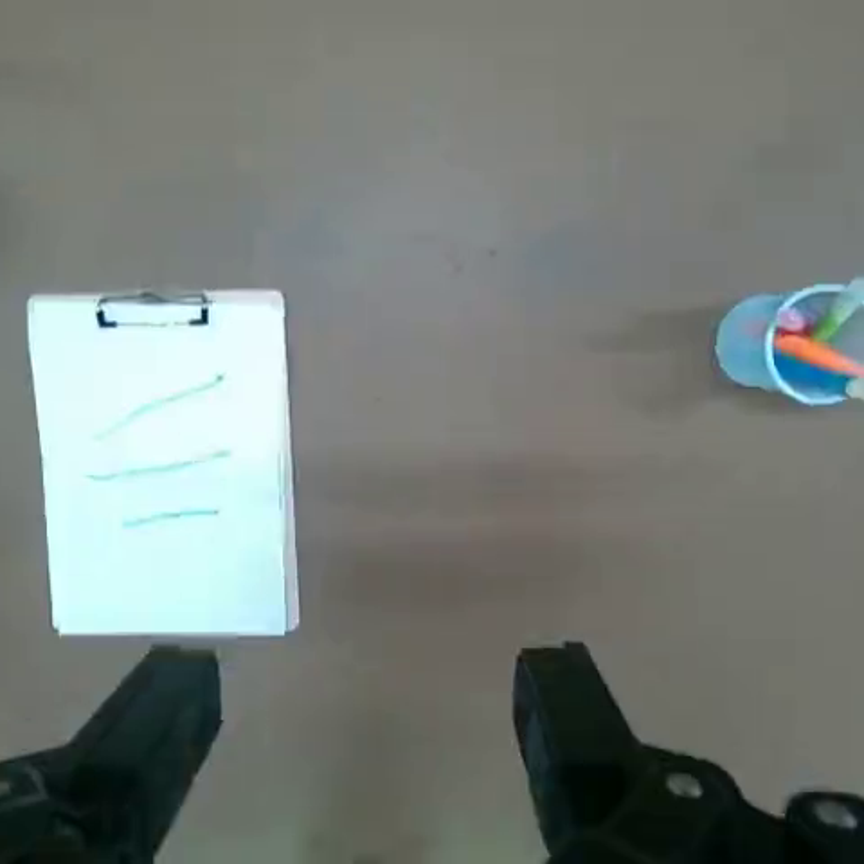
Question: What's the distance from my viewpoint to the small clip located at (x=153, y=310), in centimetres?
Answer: 60cm.

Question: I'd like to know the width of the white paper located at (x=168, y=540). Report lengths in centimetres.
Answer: 22cm.

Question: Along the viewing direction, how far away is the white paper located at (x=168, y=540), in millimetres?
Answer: 630mm.

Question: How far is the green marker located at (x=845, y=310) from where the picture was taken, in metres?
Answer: 0.52m.

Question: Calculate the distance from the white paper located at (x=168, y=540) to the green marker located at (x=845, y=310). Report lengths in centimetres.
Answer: 59cm.

